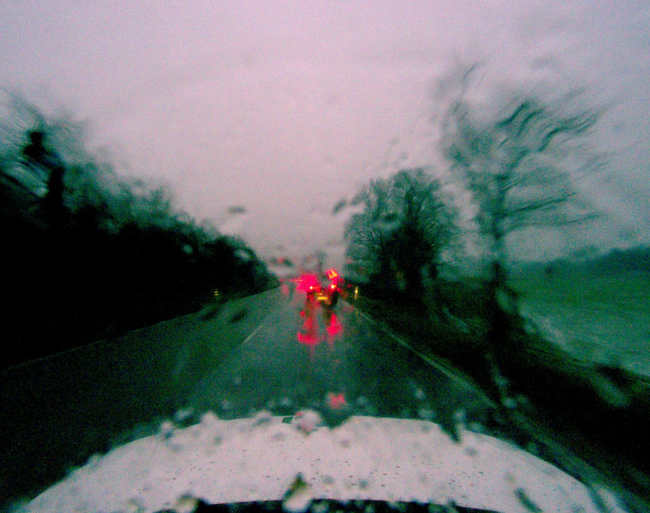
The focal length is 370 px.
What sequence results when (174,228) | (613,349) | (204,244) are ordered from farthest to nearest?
(204,244)
(174,228)
(613,349)

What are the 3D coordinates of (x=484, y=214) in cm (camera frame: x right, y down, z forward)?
(496, -126, 1188)

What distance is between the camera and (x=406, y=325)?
36.4ft

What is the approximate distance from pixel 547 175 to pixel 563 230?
2.60 meters

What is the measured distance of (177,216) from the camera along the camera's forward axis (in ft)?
82.7

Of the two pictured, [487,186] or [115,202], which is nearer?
[487,186]

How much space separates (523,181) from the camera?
39.6ft

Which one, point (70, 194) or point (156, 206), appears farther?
point (156, 206)

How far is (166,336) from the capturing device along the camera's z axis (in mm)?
9853

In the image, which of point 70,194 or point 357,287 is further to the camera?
point 357,287

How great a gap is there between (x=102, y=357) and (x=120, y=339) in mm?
2629

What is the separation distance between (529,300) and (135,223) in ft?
64.3

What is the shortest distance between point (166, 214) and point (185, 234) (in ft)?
15.1

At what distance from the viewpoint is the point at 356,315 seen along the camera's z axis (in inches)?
965

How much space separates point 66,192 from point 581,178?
19983mm

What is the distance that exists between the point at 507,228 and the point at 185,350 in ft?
32.2

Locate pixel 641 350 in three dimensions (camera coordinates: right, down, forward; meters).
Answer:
(16.87, 5.03, 20.35)

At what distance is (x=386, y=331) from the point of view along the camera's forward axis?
34.9 feet

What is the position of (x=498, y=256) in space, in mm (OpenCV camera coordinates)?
(5264, 19, 11513)

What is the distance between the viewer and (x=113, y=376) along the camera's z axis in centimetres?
574

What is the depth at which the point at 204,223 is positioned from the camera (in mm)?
40603

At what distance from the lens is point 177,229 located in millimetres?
29710

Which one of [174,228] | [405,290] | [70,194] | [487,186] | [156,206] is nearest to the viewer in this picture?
[487,186]
